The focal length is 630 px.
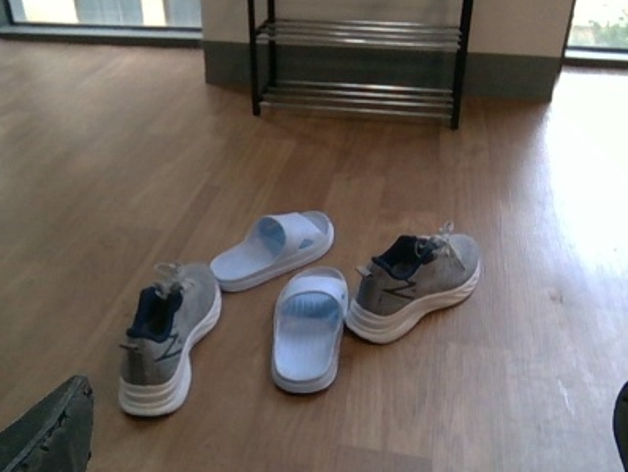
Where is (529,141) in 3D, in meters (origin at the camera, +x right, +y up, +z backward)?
(0.489, 0.214, -1.448)

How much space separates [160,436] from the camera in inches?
27.89

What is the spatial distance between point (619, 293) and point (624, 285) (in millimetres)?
25

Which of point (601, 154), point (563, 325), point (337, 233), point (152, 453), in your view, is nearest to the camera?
point (152, 453)

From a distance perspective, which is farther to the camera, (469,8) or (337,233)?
(469,8)

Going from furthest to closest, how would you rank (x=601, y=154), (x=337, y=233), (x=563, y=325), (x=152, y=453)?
(x=601, y=154) → (x=337, y=233) → (x=563, y=325) → (x=152, y=453)

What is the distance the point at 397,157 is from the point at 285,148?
9.80 inches

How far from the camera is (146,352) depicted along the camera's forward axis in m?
0.732

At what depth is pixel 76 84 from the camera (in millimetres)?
1750

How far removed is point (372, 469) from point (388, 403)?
0.101 m

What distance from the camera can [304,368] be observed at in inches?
30.99

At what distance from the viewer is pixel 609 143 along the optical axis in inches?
57.03

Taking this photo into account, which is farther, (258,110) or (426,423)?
(258,110)

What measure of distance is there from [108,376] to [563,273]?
27.71 inches

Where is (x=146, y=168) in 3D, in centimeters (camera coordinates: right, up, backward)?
(-35.2, 14.1, -132.0)

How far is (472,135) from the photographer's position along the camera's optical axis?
147.0 centimetres

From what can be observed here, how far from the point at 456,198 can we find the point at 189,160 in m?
0.565

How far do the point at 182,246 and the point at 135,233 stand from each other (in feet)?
0.323

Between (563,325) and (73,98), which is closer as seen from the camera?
(563,325)

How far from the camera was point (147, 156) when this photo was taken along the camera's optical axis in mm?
1372

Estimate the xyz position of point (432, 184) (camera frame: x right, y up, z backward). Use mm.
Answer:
(236, 102, -1269)

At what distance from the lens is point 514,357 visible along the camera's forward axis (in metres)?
0.833

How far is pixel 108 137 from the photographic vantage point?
4.787ft
